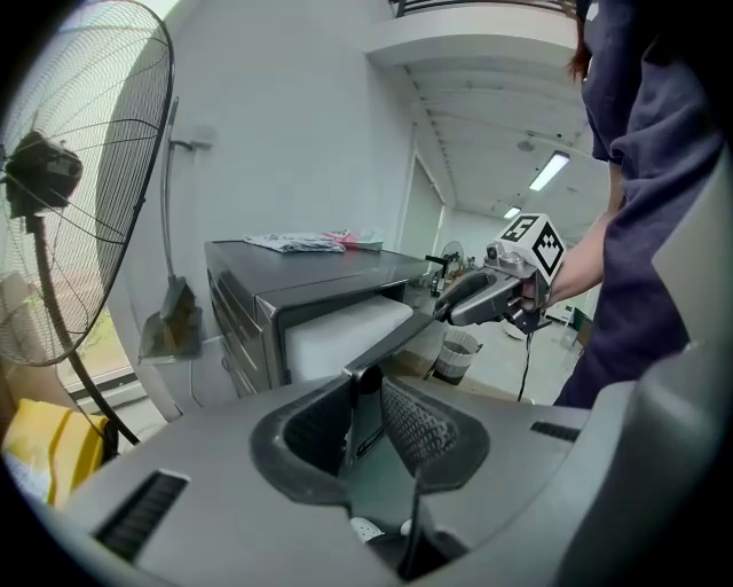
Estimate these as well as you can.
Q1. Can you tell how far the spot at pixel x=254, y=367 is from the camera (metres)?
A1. 0.201 metres.

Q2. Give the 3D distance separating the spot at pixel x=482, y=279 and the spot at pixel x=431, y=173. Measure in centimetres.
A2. 361.1 centimetres.

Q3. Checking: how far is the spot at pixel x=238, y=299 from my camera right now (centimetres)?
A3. 18.4 centimetres.

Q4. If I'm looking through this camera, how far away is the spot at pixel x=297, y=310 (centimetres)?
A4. 15.1 centimetres.

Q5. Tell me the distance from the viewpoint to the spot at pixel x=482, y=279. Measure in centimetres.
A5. 25.4 centimetres.

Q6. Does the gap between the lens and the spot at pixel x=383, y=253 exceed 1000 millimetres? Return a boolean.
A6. False

